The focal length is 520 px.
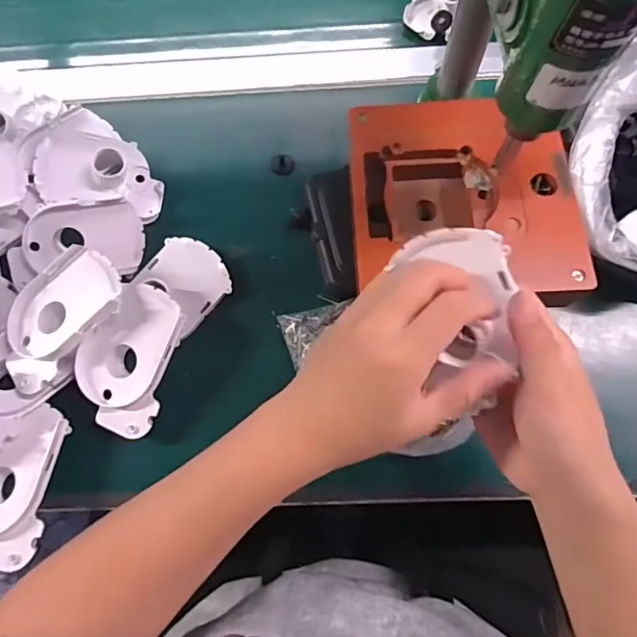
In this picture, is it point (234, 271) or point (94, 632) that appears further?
point (234, 271)

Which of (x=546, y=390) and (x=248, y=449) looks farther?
(x=248, y=449)

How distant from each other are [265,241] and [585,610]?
0.312 m

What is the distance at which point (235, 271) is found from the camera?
41.5cm

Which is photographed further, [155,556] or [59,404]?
[59,404]

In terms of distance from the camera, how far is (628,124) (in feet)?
1.263

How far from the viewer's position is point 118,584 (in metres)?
0.294

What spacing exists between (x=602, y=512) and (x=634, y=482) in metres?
0.134

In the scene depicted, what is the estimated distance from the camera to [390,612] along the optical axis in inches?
13.24

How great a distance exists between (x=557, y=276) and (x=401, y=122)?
0.504 ft

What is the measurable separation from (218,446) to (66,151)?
0.278 meters

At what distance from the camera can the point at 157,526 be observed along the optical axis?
299 mm

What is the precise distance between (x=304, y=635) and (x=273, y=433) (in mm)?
118

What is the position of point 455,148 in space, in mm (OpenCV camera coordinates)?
(100, -125, 365)

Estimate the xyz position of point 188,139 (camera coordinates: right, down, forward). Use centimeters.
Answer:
(-11.8, -16.5, 45.1)

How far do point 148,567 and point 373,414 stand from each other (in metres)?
0.150

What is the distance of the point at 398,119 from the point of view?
1.219ft

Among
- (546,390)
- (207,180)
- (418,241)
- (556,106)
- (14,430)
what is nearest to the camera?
(556,106)

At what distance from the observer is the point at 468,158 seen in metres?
0.368

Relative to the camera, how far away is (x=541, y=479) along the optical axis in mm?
284

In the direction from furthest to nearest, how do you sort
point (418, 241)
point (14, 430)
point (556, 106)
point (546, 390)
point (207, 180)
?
1. point (207, 180)
2. point (14, 430)
3. point (418, 241)
4. point (546, 390)
5. point (556, 106)

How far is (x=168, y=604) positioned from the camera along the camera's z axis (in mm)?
308

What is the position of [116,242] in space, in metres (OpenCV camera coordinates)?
(-0.164, -0.064, 0.411)
